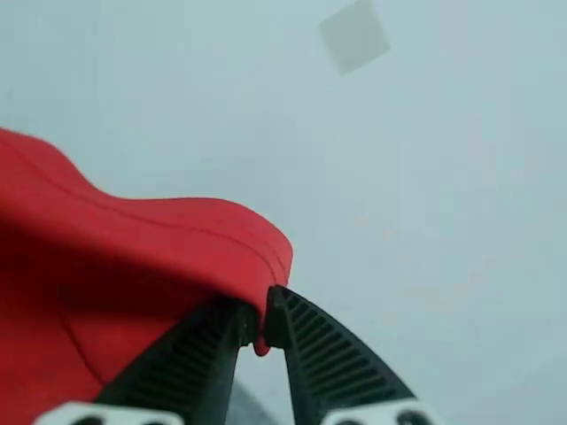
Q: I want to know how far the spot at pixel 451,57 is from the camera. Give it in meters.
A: 0.401
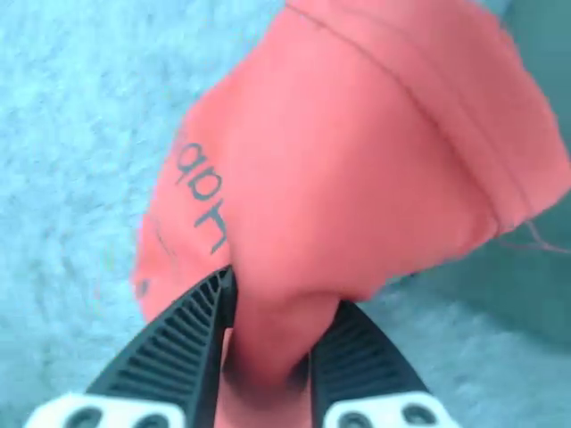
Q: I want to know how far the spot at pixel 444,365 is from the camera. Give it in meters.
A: 0.205
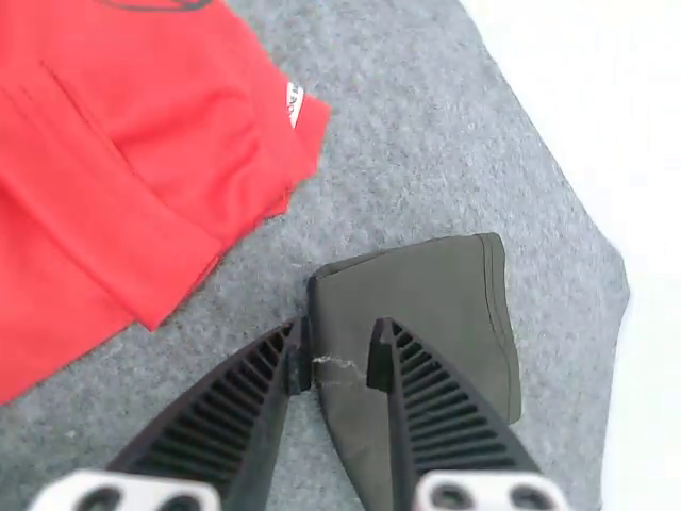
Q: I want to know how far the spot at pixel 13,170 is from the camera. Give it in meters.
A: 0.188
